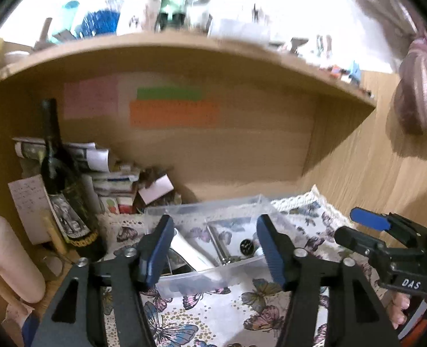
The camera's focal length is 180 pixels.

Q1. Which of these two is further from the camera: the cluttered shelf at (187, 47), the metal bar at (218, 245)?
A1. metal bar

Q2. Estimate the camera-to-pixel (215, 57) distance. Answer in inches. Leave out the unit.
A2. 7.5

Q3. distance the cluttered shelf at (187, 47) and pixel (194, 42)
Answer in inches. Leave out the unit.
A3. 0.4

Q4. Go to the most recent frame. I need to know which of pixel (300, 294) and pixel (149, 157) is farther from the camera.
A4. pixel (149, 157)

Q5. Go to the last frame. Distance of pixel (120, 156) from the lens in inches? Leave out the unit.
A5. 14.6

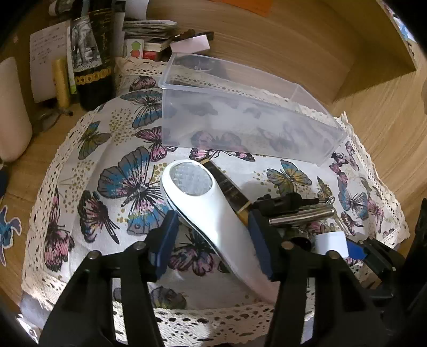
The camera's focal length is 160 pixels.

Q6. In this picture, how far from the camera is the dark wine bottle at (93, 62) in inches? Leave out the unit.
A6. 5.5

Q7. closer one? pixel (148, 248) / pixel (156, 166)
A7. pixel (148, 248)

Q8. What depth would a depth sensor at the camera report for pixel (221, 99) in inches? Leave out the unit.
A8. 5.3

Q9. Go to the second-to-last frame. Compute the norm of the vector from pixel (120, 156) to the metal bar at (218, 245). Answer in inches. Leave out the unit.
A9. 11.6

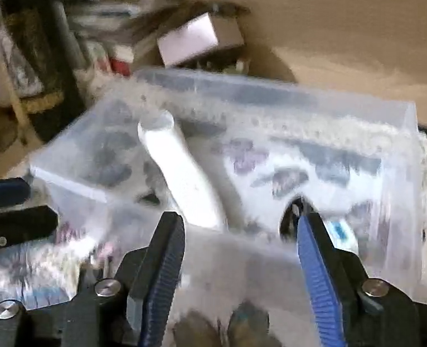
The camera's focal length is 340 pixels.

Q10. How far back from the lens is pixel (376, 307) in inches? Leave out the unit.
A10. 2.8

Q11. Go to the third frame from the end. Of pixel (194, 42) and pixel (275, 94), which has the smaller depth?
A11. pixel (194, 42)

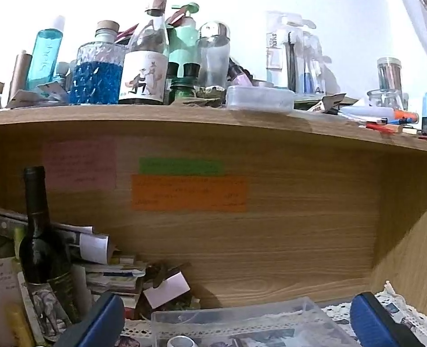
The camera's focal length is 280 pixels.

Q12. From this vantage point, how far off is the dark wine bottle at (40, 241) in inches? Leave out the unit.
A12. 10.8

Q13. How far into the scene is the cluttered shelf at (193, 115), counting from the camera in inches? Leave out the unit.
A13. 10.1

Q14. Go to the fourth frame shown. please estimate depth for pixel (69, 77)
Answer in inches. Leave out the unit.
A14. 14.5

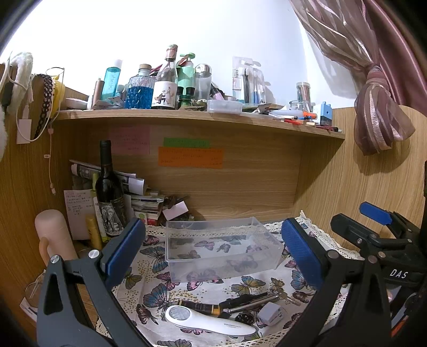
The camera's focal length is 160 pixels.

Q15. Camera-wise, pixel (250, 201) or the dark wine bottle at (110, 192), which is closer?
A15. dark wine bottle at (110, 192)

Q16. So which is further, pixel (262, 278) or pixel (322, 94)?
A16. pixel (322, 94)

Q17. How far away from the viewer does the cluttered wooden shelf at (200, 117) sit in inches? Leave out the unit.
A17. 11.2

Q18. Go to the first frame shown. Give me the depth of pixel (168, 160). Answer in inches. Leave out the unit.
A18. 16.1

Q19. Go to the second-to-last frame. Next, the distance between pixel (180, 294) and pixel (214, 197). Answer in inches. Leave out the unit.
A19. 7.1

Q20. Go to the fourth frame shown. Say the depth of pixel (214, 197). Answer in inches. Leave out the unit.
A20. 19.1

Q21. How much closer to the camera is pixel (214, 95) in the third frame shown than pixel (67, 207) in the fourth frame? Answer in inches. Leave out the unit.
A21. 4.5

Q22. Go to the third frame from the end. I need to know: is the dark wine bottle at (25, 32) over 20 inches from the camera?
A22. no

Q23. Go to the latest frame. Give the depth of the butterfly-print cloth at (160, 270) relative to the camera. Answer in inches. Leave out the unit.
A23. 12.3

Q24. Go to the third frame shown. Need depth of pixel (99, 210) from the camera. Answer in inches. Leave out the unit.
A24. 8.6

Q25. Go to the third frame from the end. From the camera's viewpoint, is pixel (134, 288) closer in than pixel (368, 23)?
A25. yes

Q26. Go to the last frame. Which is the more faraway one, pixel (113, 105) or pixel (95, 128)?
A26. pixel (95, 128)

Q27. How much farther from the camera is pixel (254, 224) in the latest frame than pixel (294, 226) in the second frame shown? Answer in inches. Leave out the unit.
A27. 12.1

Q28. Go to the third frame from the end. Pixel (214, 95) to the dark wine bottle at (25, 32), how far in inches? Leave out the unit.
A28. 8.2

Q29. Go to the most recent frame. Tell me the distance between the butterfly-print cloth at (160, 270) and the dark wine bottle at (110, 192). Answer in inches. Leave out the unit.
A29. 8.2

